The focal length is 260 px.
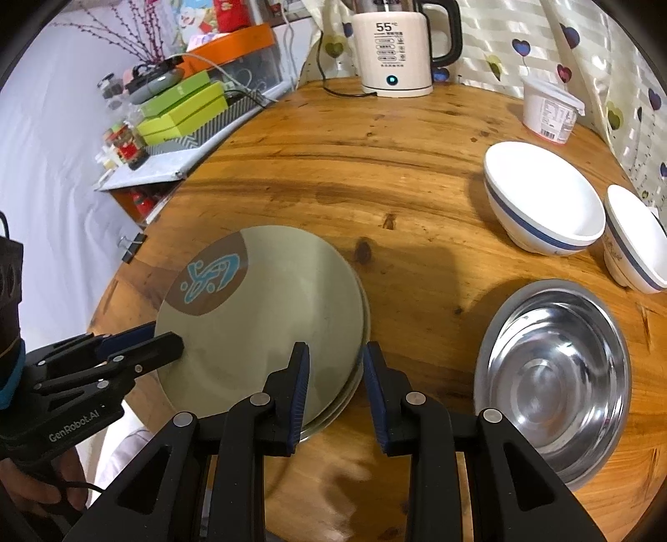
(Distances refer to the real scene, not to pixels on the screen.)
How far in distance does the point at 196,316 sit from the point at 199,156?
0.420m

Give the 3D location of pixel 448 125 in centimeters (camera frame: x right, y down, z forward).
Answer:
(16.5, -22.6, 28.9)

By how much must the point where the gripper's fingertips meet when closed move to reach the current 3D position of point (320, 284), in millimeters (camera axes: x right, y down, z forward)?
(-8, -36, 20)

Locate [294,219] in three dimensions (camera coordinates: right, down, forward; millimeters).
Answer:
(-37, -60, 236)

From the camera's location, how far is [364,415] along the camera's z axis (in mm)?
140

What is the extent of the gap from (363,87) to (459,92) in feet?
0.652

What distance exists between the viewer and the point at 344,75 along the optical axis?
0.525 m

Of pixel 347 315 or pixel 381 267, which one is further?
pixel 381 267

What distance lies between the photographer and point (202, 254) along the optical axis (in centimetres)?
17.5

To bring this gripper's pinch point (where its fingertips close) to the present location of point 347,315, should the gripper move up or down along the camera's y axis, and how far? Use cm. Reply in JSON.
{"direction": "up", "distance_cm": 2.0}

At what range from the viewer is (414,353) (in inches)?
6.04

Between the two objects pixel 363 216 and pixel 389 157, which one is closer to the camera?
pixel 363 216

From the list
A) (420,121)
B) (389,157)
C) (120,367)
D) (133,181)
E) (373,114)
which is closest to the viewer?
(120,367)

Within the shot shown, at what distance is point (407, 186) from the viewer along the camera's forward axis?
0.232 m

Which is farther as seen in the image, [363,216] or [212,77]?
[212,77]

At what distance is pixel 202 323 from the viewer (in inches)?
6.30

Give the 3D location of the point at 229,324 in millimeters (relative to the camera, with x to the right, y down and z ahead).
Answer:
(-68, 27, 158)

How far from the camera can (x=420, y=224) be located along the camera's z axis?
20.4 cm

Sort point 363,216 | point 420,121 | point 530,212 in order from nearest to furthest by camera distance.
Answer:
point 530,212 → point 363,216 → point 420,121

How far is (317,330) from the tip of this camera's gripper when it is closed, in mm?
17

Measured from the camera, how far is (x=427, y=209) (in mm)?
211

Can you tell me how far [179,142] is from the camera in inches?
16.82

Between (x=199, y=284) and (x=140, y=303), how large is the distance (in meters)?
0.134

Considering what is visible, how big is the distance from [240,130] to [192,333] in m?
0.419

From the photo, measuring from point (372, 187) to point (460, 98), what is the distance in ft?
1.126

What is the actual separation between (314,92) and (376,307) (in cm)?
52.3

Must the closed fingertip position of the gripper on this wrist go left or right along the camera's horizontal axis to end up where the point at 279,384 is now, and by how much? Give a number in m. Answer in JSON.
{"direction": "left", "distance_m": 0.020}
